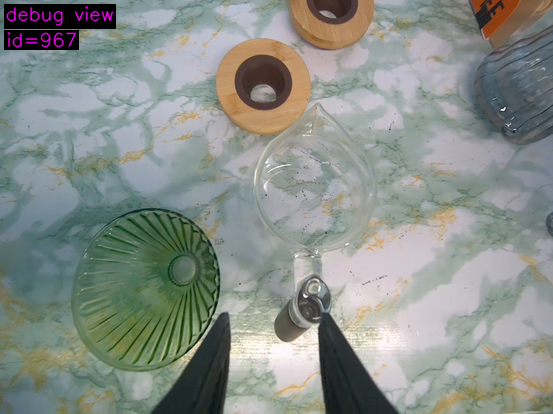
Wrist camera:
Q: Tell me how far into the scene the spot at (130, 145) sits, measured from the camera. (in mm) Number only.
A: 244
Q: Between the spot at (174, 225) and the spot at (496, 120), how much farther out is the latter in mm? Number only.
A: 91
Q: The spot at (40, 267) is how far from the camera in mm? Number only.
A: 225
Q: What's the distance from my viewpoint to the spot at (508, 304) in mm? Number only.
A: 255
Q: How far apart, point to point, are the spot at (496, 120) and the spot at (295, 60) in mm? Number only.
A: 236
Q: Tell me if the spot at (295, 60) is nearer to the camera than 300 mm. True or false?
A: true
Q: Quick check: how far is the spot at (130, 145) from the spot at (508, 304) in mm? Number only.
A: 432
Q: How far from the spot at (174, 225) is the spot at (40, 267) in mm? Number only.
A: 168
